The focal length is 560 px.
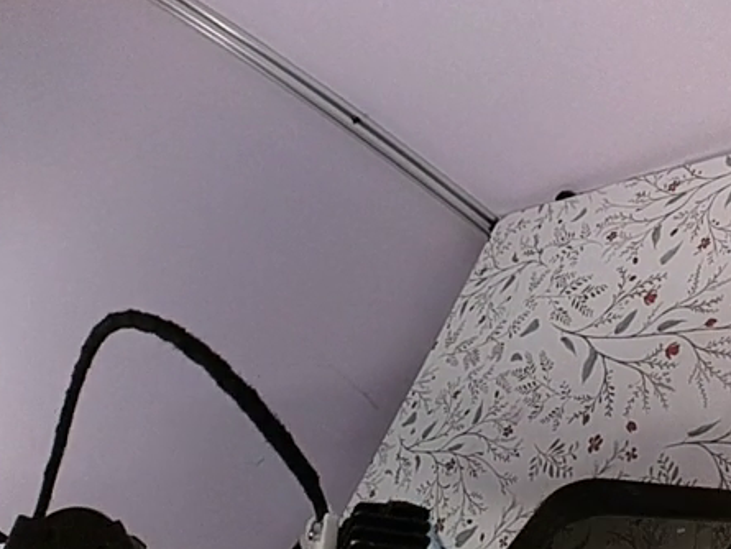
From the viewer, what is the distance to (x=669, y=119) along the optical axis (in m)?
0.530

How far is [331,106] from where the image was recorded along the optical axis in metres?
0.862

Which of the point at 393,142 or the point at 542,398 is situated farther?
the point at 393,142

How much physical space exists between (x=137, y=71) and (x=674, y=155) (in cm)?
74.9

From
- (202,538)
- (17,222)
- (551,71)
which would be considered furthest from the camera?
(202,538)

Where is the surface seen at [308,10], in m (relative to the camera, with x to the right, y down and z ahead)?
(-0.081, -0.357, 0.702)

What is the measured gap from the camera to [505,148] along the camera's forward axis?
2.494 feet

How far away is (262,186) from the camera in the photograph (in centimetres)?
83.0

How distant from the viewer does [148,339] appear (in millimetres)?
749

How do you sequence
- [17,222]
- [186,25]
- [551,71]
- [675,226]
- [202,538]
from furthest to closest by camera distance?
[186,25], [202,538], [17,222], [551,71], [675,226]

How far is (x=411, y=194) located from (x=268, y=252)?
0.844ft

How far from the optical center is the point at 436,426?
2.252 feet

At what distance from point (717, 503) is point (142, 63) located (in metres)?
0.877

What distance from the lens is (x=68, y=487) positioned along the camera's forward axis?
68.4cm

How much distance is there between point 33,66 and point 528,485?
0.867m

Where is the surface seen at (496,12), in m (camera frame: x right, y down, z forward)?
(0.135, -0.281, 0.542)

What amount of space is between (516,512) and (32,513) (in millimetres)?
661

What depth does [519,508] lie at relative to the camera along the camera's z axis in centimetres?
47.1

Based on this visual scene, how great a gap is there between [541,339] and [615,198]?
0.199 meters

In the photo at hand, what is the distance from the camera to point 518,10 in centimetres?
52.4

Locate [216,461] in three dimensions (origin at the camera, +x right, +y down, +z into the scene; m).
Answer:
(-0.221, 0.268, 0.766)

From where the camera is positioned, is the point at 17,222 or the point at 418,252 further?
the point at 418,252
